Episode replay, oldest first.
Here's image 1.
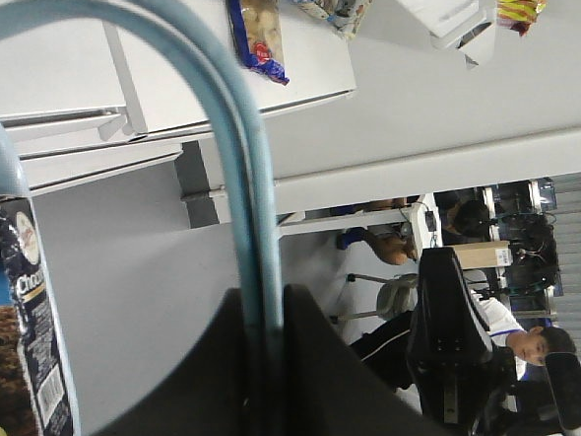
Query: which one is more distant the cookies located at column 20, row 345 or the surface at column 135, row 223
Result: Of the cookies located at column 20, row 345 and the surface at column 135, row 223, the one with the larger depth is the surface at column 135, row 223.
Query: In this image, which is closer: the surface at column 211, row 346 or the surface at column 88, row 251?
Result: Between the surface at column 211, row 346 and the surface at column 88, row 251, the one more in the foreground is the surface at column 211, row 346.
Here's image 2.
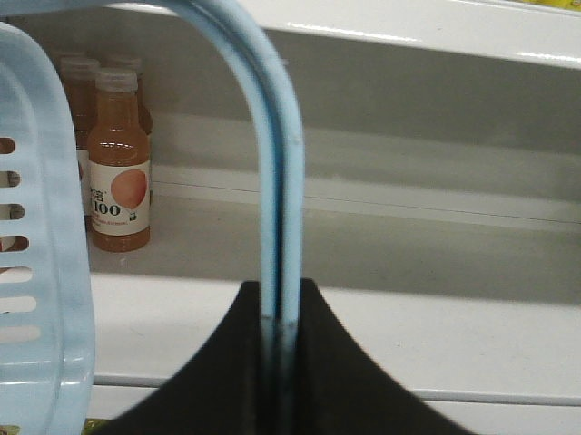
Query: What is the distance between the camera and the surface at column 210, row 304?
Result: The distance from the camera to the surface at column 210, row 304 comes out to 43.0 centimeters.
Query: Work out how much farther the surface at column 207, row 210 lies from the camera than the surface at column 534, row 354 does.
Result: Relative to the surface at column 534, row 354, the surface at column 207, row 210 is further back by 16.9 centimeters.
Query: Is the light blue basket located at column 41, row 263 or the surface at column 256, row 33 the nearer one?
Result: Weighing the light blue basket located at column 41, row 263 against the surface at column 256, row 33 for camera distance, the nearer is the surface at column 256, row 33.
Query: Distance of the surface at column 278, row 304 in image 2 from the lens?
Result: The distance between the lens and the surface at column 278, row 304 in image 2 is 9.5 centimeters.
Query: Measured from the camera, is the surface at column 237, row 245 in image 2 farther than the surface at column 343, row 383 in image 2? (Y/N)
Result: Y
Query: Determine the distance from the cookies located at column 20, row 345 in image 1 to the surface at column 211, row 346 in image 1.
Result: The real-world distance between the cookies located at column 20, row 345 in image 1 and the surface at column 211, row 346 in image 1 is approximately 15.8 centimeters.
